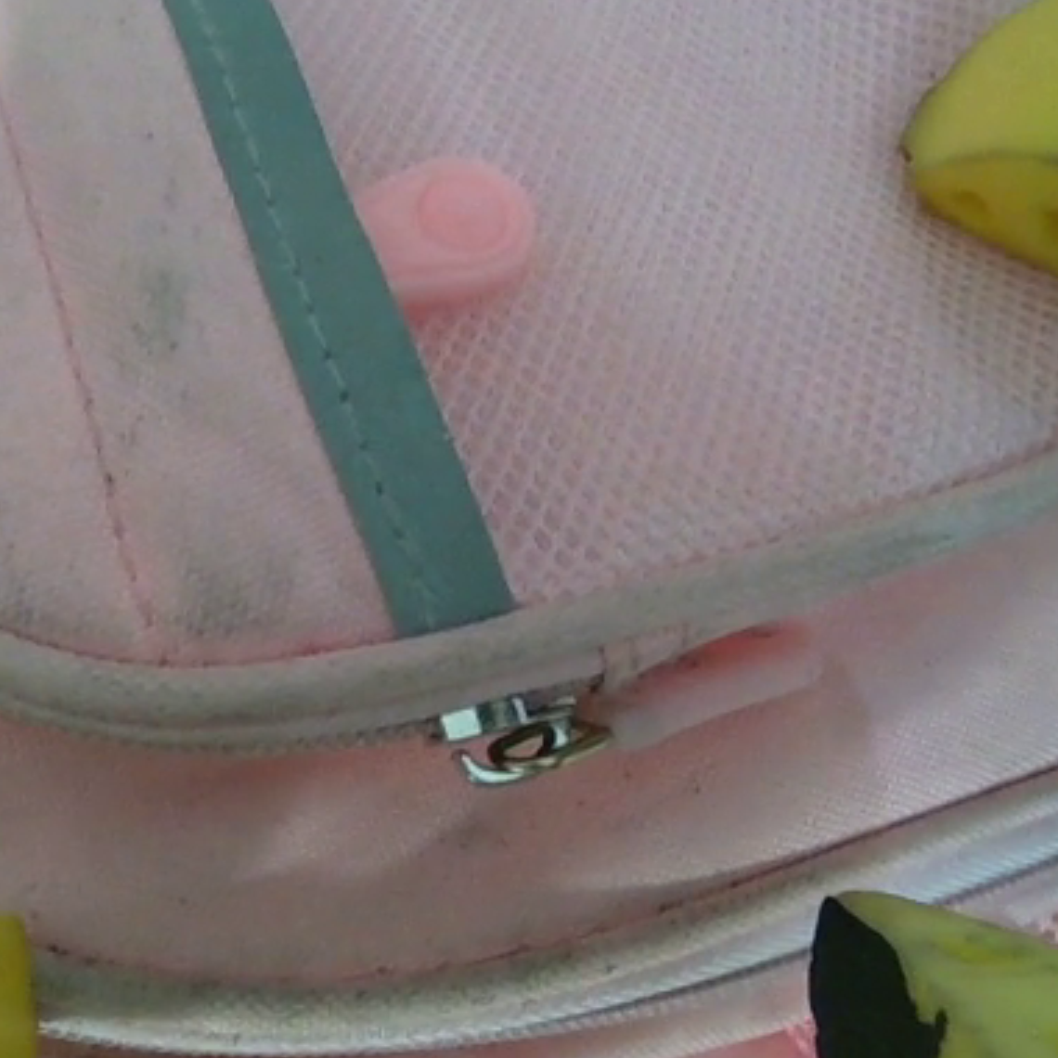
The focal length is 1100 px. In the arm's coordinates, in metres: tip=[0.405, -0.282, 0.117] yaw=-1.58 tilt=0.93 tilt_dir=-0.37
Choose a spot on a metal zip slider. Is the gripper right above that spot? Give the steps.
Metal zip slider: at (533, 739)
Going straight down, the gripper lands at: (426, 956)
Gap right in the image ≈ 0.003 m
Gap up in the image ≈ 0.016 m
Image right, in the arm's axes = (cos(yaw), sin(yaw)) = (cos(-1.58), sin(-1.58)) = (-0.009, -1.000)
Image up, in the arm's axes = (-sin(yaw), cos(yaw)) = (1.000, -0.009)
Move = gap right × image right + gap up × image up = 0.003 × (-0.009, -1.000) + 0.016 × (1.000, -0.009) = (0.016, -0.003) m
Goal = tip + move = (0.405, -0.282) + (0.016, -0.003) = (0.421, -0.285) m
Length of the move = √(0.016² + (-0.003)²) = 0.016 m
Lined up (within 0.02 m)? 0.016 < 0.02, so yes
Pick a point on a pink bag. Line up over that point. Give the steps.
Pink bag: at (93, 299)
Going straight down, the gripper lands at: (426, 956)
Gap right in the image ≈ -0.034 m
Gap up in the image ≈ 0.053 m
Image right, in the arm's axes = (cos(yaw), sin(yaw)) = (cos(-1.58), sin(-1.58)) = (-0.009, -1.000)
Image up, in the arm's axes = (-sin(yaw), cos(yaw)) = (1.000, -0.009)
Move = gap right × image right + gap up × image up = -0.034 × (-0.009, -1.000) + 0.053 × (1.000, -0.009) = (0.053, 0.034) m
Goal = tip + move = (0.405, -0.282) + (0.053, 0.034) = (0.458, -0.248) m
Length of the move = √(0.053² + 0.034²) = 0.063 m
Lined up before moving (within 0.02 m)? 0.063 ≥ 0.02, so no
